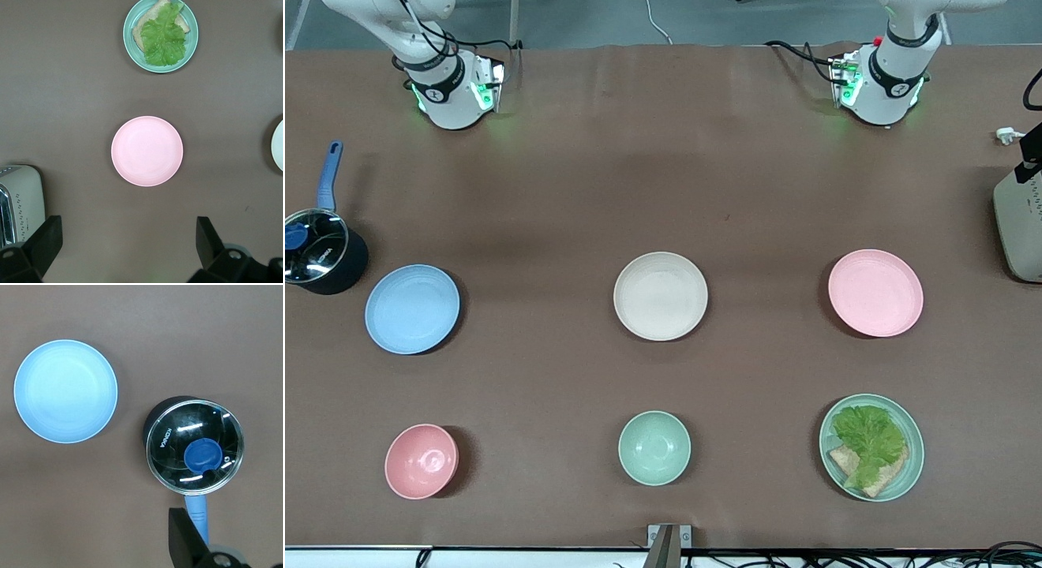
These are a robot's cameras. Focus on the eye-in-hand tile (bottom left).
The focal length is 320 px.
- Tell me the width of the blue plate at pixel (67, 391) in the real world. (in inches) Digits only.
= 7.9
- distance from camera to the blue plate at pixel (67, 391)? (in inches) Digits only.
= 25.2
